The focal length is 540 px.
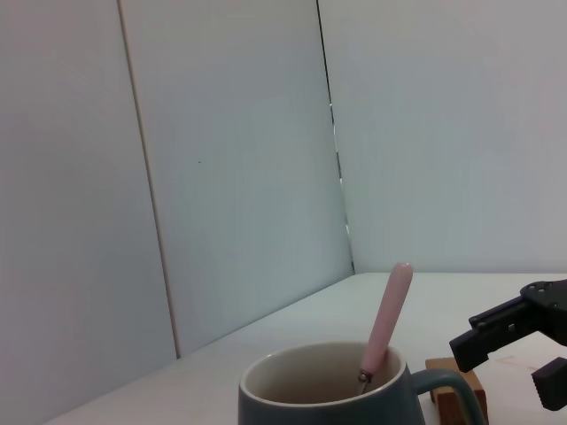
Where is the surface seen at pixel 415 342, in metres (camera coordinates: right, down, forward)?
(0.135, 0.125, 0.532)

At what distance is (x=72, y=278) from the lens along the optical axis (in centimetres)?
50.2

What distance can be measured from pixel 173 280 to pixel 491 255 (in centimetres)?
44.2

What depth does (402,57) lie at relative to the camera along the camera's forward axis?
77.4cm

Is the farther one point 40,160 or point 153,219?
point 153,219

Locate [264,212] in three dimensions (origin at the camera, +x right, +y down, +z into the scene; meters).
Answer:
(-0.018, -0.003, 0.720)

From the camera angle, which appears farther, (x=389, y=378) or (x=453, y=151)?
(x=453, y=151)

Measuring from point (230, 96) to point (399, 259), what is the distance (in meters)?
0.37

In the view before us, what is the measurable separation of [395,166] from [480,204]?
0.14 m

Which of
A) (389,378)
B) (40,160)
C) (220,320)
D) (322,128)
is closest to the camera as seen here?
(389,378)

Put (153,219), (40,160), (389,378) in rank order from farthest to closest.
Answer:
(153,219) → (40,160) → (389,378)

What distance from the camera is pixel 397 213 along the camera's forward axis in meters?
0.83

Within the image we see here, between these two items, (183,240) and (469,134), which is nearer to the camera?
(183,240)

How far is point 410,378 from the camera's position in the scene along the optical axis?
241 millimetres

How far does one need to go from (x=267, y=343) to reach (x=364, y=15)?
49.7cm

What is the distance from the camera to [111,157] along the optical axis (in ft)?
1.76

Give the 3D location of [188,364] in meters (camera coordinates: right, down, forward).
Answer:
(-0.095, 0.159, 0.576)

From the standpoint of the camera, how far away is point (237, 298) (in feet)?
2.22

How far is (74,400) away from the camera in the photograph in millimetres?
502

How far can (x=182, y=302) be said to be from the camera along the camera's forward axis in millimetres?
606

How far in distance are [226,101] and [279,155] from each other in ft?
0.39

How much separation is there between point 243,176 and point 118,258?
0.21 metres

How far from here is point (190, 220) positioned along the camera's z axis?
61.7 centimetres
